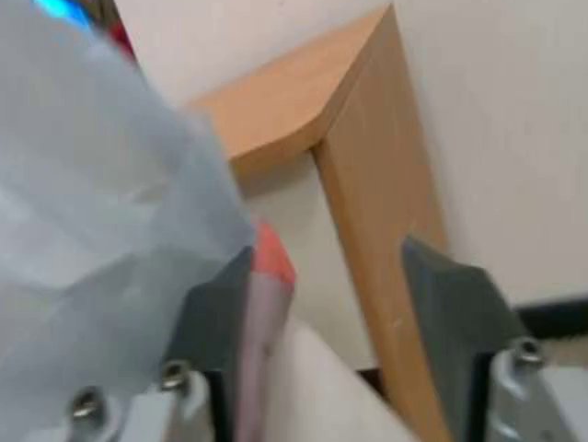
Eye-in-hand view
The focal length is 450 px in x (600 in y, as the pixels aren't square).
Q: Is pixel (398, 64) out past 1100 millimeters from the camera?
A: nope
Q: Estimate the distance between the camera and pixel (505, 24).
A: Approximately 577 millimeters.
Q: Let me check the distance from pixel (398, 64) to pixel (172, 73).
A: It comes to 385 millimeters.
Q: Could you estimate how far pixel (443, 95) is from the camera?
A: Somewhere near 631 millimeters.
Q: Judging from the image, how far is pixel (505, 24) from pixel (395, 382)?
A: Roughly 405 millimeters.
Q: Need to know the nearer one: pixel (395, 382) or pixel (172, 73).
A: Pixel (395, 382) sits closer.
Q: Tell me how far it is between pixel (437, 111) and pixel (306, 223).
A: Straight line: 371 millimeters.
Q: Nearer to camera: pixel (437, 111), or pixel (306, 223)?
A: It looks like pixel (306, 223) is nearer.
